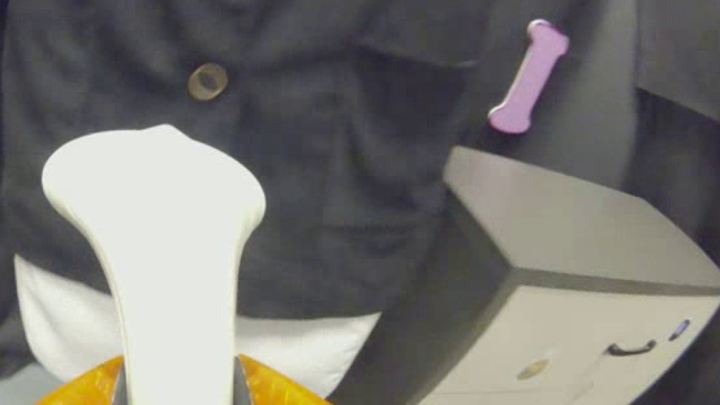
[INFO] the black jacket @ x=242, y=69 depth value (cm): 24.5
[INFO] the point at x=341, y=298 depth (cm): 33.1
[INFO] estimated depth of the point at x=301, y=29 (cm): 25.0
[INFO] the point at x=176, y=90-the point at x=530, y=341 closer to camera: point at x=176, y=90
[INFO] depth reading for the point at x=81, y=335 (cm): 29.4
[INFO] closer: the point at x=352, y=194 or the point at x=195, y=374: point at x=195, y=374
